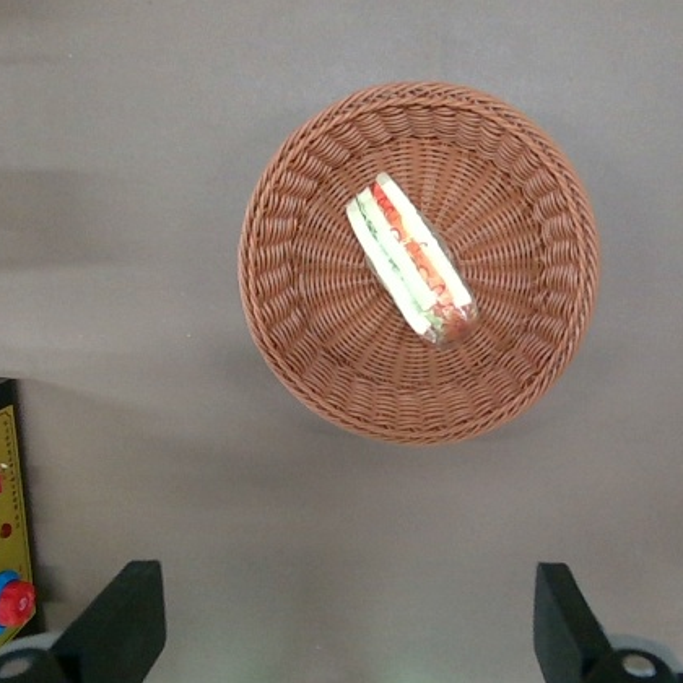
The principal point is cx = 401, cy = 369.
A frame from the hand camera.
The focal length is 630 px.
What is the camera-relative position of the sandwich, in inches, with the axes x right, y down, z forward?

[0.3, -3.2, 18.4]

